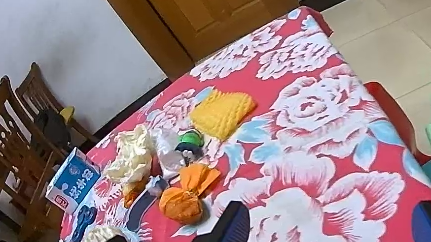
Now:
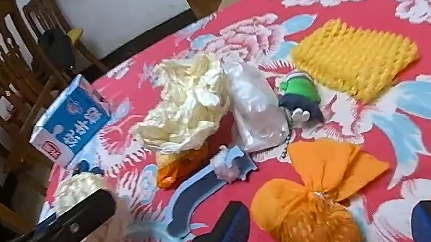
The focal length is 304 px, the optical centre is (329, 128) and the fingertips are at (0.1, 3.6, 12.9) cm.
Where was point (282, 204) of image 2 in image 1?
[168, 198]
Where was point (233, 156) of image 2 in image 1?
[155, 180]
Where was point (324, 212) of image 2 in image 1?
[185, 199]
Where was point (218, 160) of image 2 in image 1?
[149, 184]
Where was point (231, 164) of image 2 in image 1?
[154, 185]
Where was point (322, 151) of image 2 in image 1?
[190, 170]
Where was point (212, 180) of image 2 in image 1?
[148, 196]
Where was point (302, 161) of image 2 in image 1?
[182, 177]
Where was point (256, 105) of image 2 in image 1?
[162, 151]
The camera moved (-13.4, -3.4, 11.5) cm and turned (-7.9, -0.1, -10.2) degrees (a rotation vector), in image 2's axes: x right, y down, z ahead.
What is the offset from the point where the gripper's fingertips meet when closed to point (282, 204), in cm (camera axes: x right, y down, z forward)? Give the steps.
In image 1: (168, 198)
Lens distortion: too large to triangulate
Estimated depth ~ 14.0 cm
Right of the camera = (x - centre x) * depth / focal length = (282 - 329) * 14.0 / 304 = -2.2 cm
Down from the camera = (y - centre y) * depth / focal length = (204 - 128) * 14.0 / 304 = 3.5 cm
From the fingertips = (right, down, depth) - fingertips = (-2.2, 3.5, 14.0) - (0.1, 3.6, 12.9) = (-2.3, -0.1, 1.1) cm
If I closed now, would that point be between the fingertips? maybe
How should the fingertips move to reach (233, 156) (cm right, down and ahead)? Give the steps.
In image 1: (155, 180)
Lens distortion: too large to triangulate
Estimated depth ~ 17.6 cm
Right of the camera ~ -5.8 cm
Down from the camera ~ 1.7 cm
From the fingertips = (right, down, depth) - fingertips = (-5.8, 1.7, 17.6) - (0.1, 3.6, 12.9) = (-5.9, -1.9, 4.7) cm
If I closed now, would that point be between the fingertips? no
